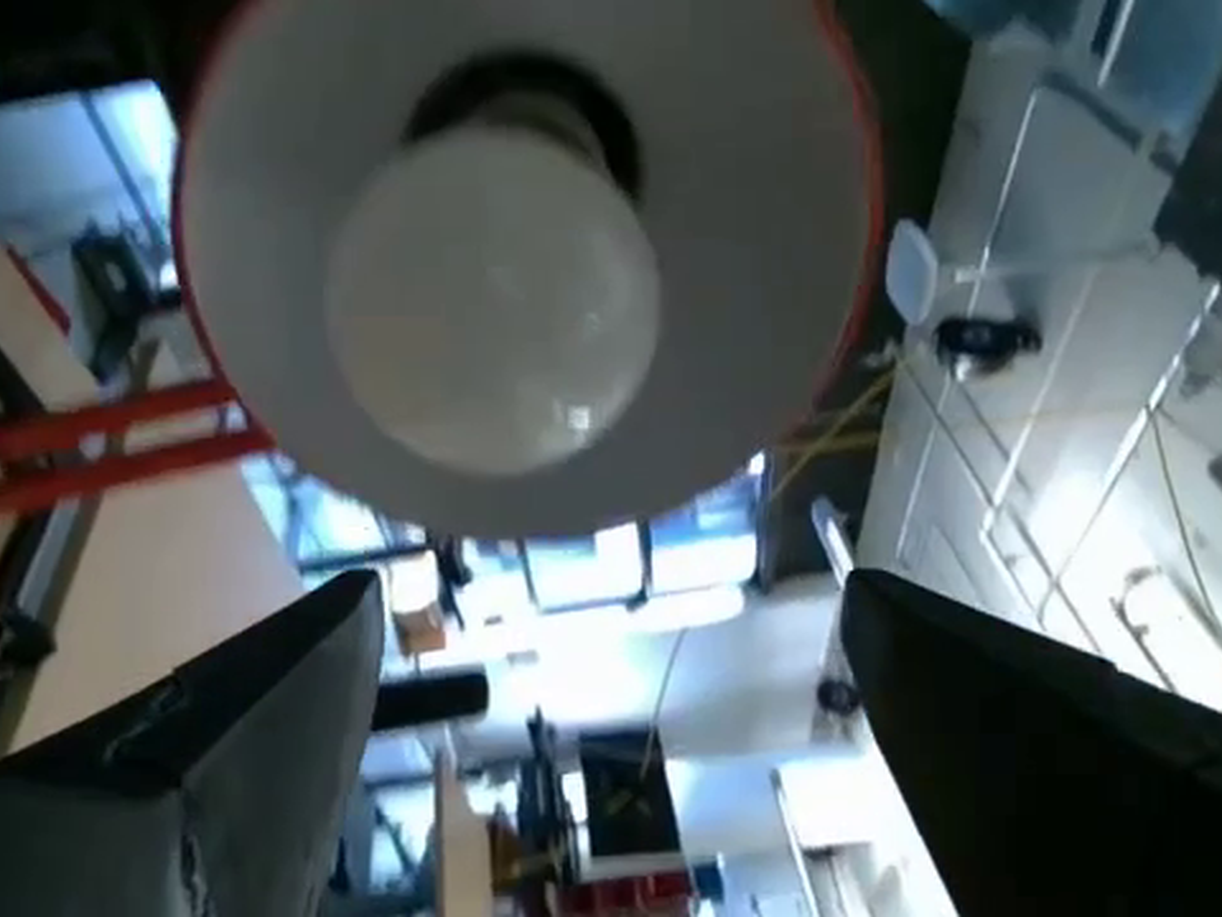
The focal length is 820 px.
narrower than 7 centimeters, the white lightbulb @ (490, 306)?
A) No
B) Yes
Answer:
B)
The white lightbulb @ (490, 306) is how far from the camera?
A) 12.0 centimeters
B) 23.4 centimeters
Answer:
A)
